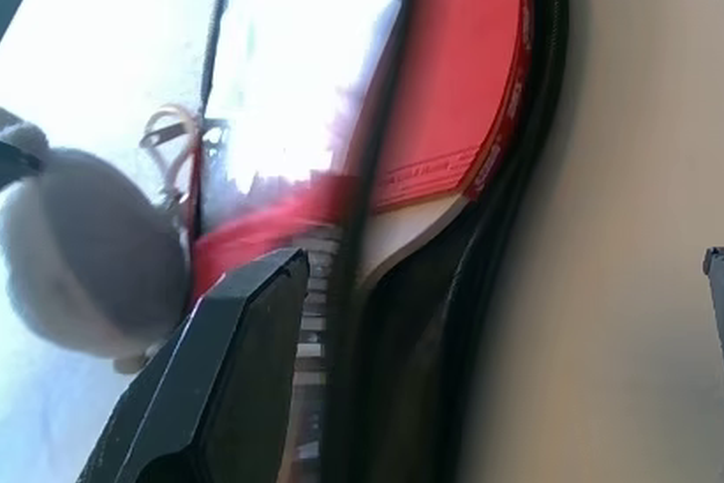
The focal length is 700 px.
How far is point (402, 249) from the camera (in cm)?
20.4
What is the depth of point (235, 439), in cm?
8.6
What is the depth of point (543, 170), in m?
0.219
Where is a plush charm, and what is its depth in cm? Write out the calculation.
Position in the image: (96, 258)
Opposite edges: (28, 327), (110, 166)
Size in pixels = sqrt((110 - 28)^2 + (327 - 166)^2) = 181 px
True size: about 7.2 cm
Distance = focal length * true size / size in pixels = 700 * 7.2 / 181 = 27.8 cm
